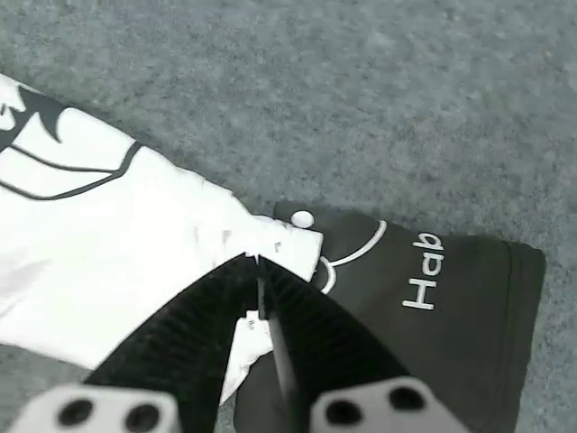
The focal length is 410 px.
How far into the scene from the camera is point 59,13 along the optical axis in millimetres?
216

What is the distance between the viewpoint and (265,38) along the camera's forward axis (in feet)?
0.77

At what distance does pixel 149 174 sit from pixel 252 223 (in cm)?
5.9

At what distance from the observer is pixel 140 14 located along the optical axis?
22.3 centimetres

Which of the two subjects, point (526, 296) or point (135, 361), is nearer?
point (135, 361)

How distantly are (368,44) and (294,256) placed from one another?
0.438 feet

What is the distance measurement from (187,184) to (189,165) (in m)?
0.02

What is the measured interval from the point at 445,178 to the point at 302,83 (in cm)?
10.7

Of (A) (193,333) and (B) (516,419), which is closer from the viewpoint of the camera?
(A) (193,333)

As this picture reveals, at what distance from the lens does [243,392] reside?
0.24 meters

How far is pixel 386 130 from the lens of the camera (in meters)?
0.25

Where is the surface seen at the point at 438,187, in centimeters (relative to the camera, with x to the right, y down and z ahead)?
(9.7, -1.5, 25.7)

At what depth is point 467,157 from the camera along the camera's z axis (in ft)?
0.85

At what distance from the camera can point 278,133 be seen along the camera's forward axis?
0.785ft

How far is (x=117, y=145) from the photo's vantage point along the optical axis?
21.1cm

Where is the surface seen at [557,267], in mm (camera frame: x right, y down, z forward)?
(184, 38, 276)

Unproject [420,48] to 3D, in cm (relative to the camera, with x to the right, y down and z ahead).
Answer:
(8.3, -9.8, 24.9)

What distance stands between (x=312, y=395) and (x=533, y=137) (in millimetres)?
257

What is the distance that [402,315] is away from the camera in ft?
0.78

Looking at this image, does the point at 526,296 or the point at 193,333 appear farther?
the point at 526,296

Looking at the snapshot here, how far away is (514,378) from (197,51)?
26.8cm
